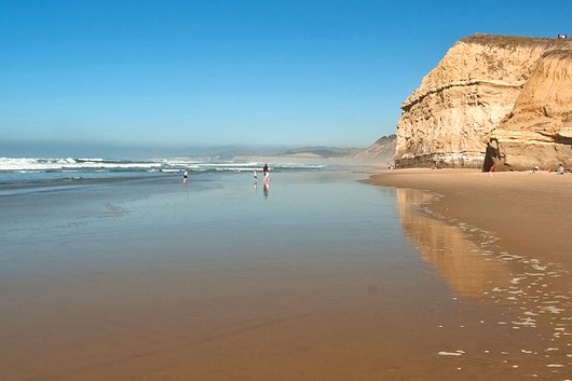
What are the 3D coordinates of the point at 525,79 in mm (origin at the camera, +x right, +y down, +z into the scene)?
(22217, -10330, 47187)

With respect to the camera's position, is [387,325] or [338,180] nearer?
[387,325]

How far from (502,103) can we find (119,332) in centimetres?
4787

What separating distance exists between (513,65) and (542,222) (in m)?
41.5

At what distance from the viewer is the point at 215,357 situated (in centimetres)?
432

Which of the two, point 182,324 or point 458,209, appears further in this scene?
point 458,209

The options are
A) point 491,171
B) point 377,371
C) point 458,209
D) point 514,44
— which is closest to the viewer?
point 377,371

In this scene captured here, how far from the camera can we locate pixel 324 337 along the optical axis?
4.74 metres

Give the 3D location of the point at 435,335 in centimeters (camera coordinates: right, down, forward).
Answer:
(135, 131, 466)

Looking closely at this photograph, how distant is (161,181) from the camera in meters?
38.7

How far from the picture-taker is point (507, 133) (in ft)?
115

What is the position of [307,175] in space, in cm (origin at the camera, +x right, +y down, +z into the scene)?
(198, -139, 4819)

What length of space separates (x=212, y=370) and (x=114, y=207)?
49.5 feet

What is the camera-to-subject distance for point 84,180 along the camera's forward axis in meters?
40.8

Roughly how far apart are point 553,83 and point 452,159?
1397 centimetres

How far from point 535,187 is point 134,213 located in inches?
641

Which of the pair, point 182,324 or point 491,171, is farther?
point 491,171

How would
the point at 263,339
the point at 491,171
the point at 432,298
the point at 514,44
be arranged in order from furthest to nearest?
the point at 514,44 → the point at 491,171 → the point at 432,298 → the point at 263,339

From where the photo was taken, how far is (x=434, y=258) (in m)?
8.12

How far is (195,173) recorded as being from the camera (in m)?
58.7

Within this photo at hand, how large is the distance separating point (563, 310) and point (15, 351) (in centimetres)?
519

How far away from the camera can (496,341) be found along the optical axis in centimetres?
441

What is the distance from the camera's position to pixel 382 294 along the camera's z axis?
6161mm
